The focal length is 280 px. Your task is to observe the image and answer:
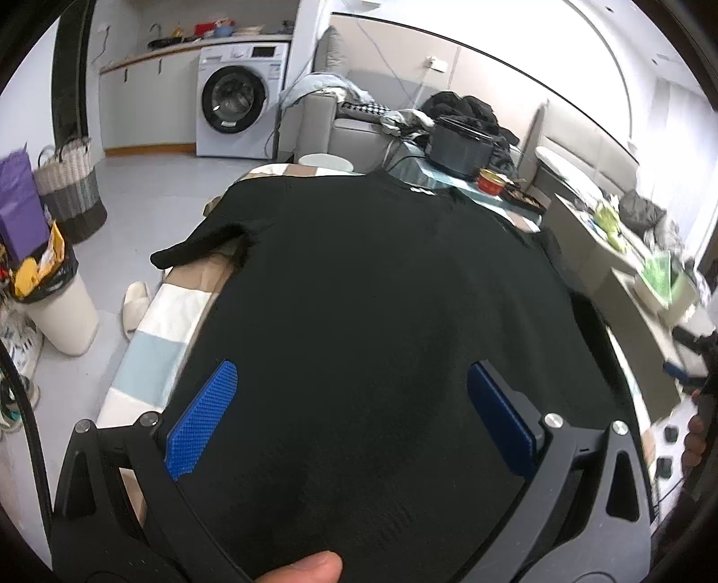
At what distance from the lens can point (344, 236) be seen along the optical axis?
0.39m

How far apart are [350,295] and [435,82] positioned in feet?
8.79

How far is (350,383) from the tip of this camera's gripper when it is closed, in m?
0.12

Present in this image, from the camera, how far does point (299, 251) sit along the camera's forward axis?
34.2cm

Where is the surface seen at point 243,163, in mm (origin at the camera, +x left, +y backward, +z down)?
(840, -1937, -941)

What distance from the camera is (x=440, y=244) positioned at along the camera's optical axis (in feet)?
1.40

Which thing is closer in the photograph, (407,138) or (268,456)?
(268,456)

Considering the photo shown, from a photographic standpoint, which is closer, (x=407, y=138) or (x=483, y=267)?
(x=483, y=267)

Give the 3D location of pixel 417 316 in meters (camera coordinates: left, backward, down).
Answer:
(-0.077, -0.304, 0.039)

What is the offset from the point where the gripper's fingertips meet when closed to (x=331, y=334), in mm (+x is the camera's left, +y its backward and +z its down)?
(17, -135, 16)

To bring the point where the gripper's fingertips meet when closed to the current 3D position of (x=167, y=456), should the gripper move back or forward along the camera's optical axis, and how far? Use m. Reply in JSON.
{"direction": "back", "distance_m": 0.078}

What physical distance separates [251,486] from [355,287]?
231 mm

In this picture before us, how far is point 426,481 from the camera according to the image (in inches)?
6.87

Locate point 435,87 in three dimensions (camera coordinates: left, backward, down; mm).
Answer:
(-815, -2048, -1846)

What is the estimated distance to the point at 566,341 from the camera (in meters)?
0.32

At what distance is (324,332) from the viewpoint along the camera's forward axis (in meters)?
0.27

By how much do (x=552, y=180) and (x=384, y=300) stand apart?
289.5cm

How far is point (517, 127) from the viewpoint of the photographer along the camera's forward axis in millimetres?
2263

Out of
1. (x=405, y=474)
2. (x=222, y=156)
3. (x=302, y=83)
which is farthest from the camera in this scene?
(x=222, y=156)

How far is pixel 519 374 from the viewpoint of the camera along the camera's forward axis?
0.27 meters

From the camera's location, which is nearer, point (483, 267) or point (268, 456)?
point (268, 456)

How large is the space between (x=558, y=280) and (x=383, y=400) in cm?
46.4

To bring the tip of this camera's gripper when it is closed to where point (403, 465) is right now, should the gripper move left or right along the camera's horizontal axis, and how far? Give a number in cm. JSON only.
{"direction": "right", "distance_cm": 4.4}

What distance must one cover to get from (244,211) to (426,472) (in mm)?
408

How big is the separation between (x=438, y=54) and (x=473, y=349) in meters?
2.79

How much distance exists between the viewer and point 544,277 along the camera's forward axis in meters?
0.43

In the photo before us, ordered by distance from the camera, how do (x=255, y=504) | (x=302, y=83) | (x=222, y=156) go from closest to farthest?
(x=255, y=504) < (x=302, y=83) < (x=222, y=156)
